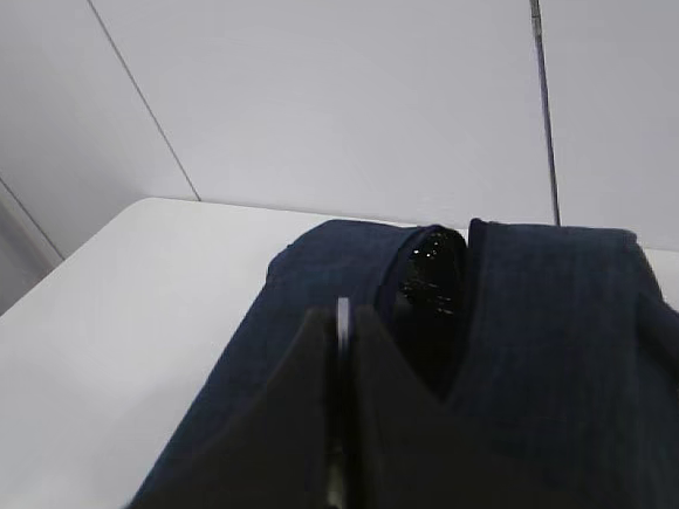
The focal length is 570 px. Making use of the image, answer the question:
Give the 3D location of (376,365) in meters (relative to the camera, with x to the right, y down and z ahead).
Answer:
(0.006, 0.018, 0.093)

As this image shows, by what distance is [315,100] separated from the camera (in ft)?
1.597

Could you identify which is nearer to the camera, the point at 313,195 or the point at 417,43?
the point at 417,43

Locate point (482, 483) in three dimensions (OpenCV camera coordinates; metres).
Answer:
(0.016, 0.025, 0.064)

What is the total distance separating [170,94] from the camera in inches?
22.89

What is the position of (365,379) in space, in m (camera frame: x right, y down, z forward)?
(0.004, 0.019, 0.089)

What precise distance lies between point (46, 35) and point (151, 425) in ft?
1.436

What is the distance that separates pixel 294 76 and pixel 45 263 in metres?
0.763

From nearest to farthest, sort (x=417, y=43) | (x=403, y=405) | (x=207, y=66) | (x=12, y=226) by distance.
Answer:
(x=403, y=405) < (x=417, y=43) < (x=207, y=66) < (x=12, y=226)

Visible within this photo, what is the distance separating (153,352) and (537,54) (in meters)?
0.389

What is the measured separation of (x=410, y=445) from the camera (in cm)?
7.3

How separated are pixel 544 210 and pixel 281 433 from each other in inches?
16.14

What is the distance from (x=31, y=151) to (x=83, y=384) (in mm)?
445

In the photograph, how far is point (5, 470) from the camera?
463 mm

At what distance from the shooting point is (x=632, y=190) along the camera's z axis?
1.295ft

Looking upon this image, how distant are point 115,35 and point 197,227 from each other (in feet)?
0.699

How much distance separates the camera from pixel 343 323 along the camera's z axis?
10.9 centimetres

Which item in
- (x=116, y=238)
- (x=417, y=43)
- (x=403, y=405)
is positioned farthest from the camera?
(x=116, y=238)

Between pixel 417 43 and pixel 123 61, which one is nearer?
pixel 417 43

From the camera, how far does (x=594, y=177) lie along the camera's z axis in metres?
0.402

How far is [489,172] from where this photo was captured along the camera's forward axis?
0.447 m

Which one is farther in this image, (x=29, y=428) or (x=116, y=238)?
(x=116, y=238)

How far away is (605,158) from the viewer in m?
0.389
